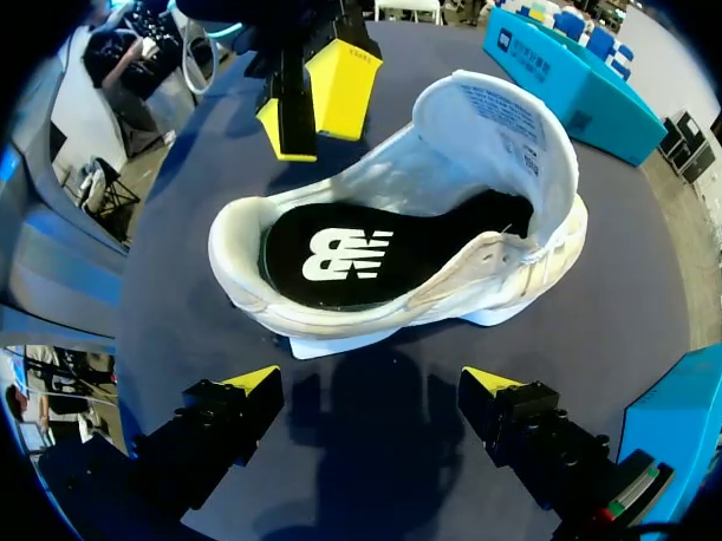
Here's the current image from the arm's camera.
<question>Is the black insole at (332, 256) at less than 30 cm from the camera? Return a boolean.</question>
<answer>True</answer>
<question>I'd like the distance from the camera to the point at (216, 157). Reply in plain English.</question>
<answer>Somewhere near 27.3 cm.</answer>
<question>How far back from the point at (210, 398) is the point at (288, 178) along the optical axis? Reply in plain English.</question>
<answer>18.1 cm, approximately.</answer>
